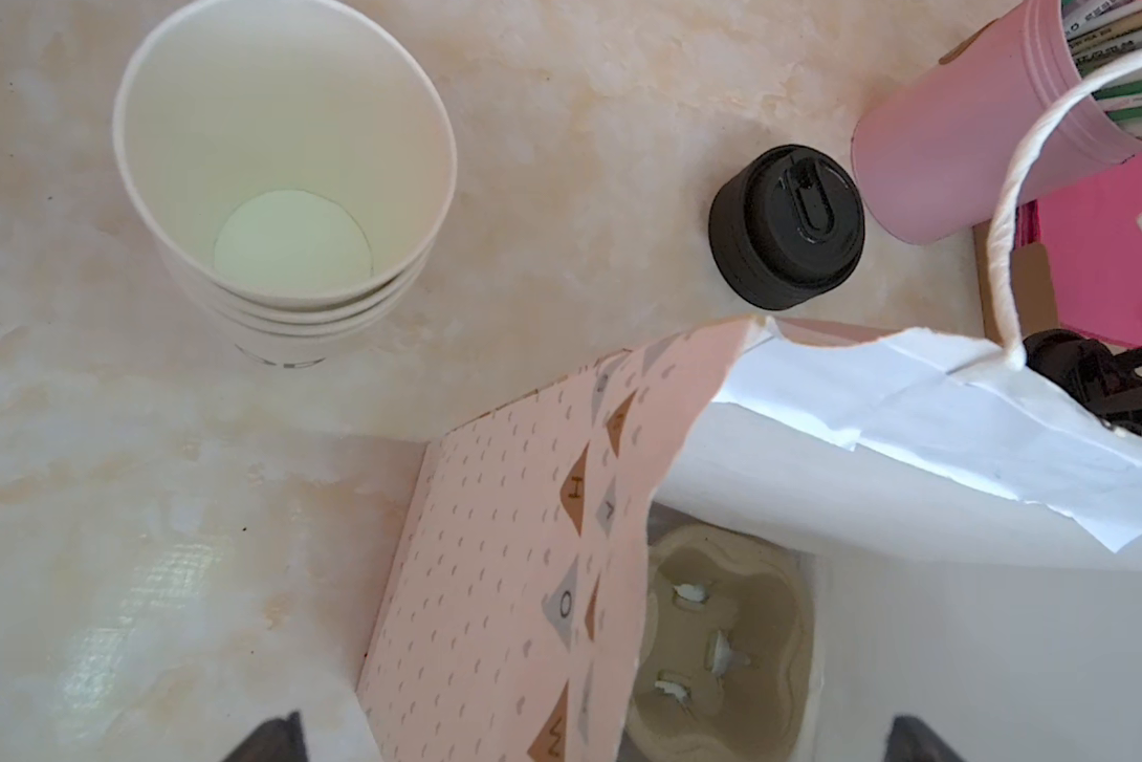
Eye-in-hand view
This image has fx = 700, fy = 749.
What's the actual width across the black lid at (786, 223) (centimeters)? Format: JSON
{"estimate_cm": 9.2}
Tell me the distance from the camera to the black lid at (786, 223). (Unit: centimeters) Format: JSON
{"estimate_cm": 39.8}
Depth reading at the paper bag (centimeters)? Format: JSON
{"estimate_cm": 16.1}
